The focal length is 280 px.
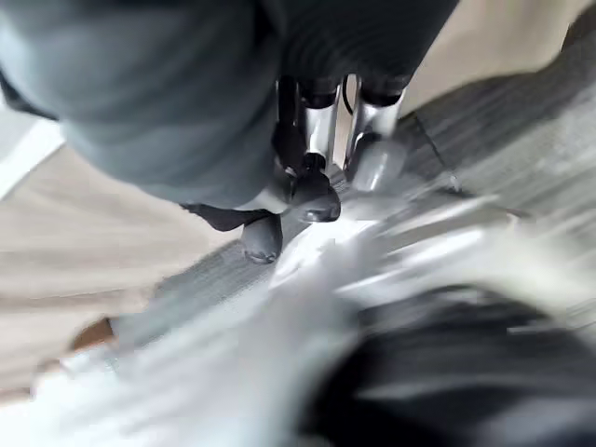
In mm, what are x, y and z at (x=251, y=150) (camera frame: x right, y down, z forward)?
(-10, -21, 69)

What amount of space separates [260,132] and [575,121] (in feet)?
2.069

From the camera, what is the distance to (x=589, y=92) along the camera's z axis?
0.433 meters

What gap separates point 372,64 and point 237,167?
0.045 m

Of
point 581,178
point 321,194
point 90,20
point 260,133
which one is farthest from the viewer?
point 581,178

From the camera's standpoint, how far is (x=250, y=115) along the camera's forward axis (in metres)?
0.060

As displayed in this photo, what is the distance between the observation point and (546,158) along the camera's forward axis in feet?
1.558

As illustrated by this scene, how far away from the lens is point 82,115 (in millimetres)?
47

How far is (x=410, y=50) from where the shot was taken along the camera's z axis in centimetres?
7.0

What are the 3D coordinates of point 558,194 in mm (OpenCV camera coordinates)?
(455, -69, 473)

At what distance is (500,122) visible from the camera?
0.485 meters

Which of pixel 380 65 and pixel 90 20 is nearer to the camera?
pixel 90 20

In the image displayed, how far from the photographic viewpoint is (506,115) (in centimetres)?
48.0

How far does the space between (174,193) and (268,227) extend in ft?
0.188

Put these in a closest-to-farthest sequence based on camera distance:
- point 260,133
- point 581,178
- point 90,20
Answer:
1. point 90,20
2. point 260,133
3. point 581,178

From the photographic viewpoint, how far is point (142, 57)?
4.1cm

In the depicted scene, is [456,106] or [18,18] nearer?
[18,18]

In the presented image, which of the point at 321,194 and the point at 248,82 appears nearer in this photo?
the point at 248,82

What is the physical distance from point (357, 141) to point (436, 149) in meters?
0.500

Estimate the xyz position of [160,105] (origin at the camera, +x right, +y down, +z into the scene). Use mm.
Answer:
(-22, -22, 48)

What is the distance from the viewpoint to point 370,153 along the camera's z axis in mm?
99

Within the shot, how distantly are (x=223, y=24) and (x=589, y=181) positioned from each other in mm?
655
